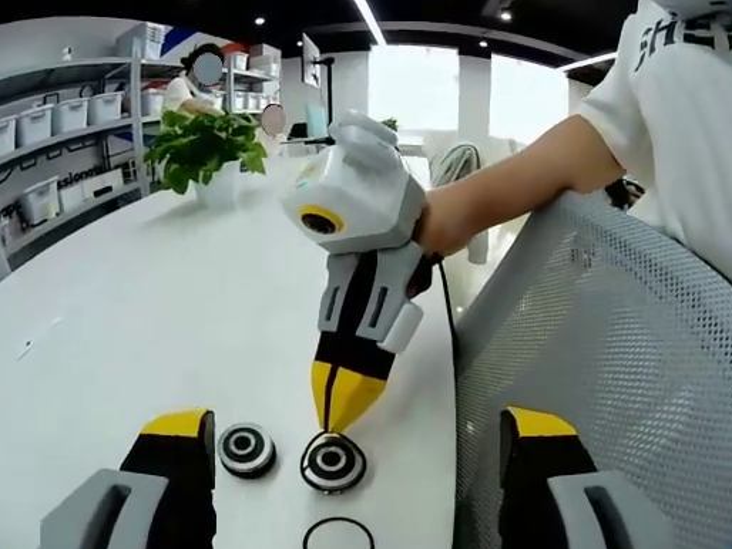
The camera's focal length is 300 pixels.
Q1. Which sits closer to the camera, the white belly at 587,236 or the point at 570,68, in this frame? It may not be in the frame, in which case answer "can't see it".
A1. can't see it

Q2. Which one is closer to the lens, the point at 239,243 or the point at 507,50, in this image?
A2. point at 239,243

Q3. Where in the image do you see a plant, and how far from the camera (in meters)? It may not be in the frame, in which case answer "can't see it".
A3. 205,142, 0.65 metres

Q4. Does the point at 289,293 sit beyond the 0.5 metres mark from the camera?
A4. no

